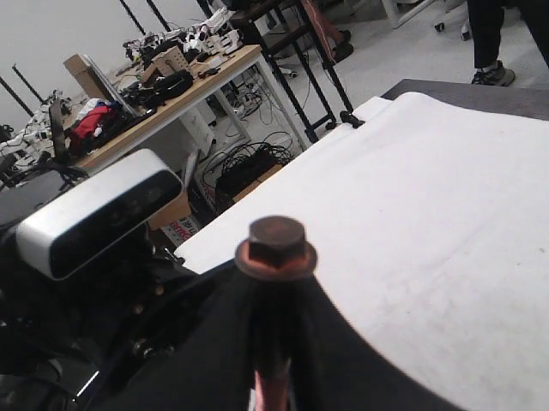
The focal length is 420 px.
Of pixel (401,25) and pixel (250,312), the lower depth value goes to pixel (250,312).
Measured in 3D, the distance from pixel (520,24) to pixel (466,253) is 2.44 m.
Measured from the camera, pixel (110,309) is 0.21 m away.
Along the camera's viewing axis, pixel (118,123) is 1.74 m out.
